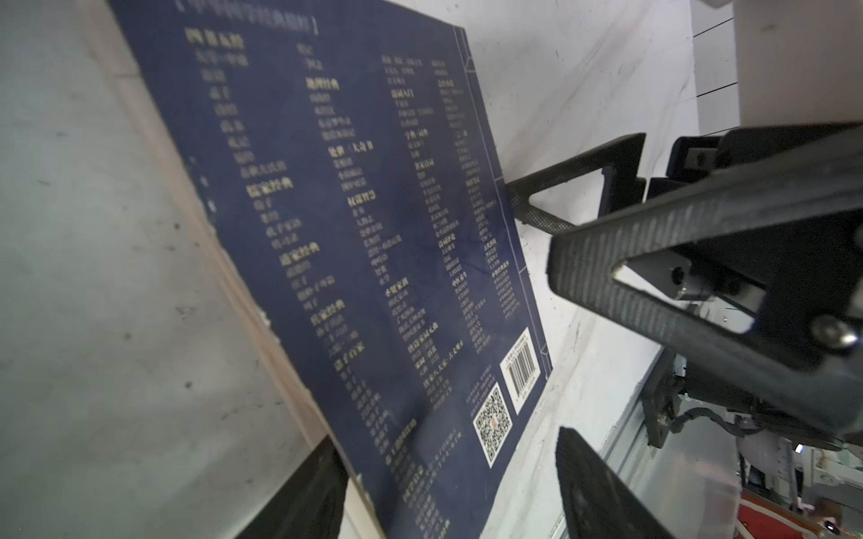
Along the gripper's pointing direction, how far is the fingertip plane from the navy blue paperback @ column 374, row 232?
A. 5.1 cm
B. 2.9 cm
B. 2.9 cm
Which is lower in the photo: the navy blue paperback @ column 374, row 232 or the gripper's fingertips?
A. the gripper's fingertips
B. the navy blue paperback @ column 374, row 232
A. the gripper's fingertips
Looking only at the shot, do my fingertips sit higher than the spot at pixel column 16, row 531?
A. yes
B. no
A. yes
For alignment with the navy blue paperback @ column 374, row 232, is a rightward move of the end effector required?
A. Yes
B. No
B. No
